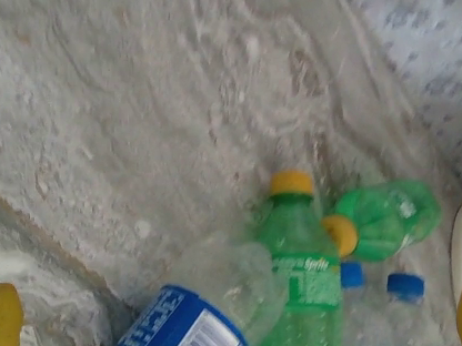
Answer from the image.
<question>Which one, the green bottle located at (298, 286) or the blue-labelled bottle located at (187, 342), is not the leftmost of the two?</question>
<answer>the green bottle</answer>
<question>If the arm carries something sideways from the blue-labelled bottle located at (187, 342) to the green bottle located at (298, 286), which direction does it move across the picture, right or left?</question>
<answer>right</answer>
